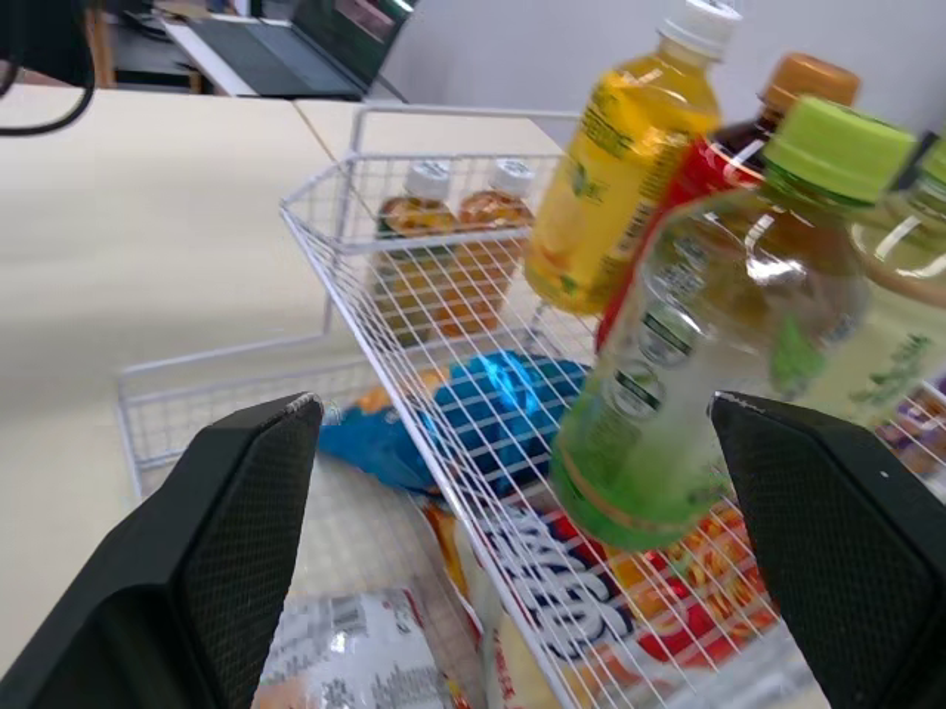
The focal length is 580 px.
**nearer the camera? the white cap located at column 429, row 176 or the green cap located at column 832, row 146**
The green cap.

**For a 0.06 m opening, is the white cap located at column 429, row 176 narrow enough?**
Yes.

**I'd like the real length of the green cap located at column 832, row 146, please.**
2.8 cm.

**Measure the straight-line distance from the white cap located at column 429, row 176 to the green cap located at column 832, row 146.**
27.2 cm.

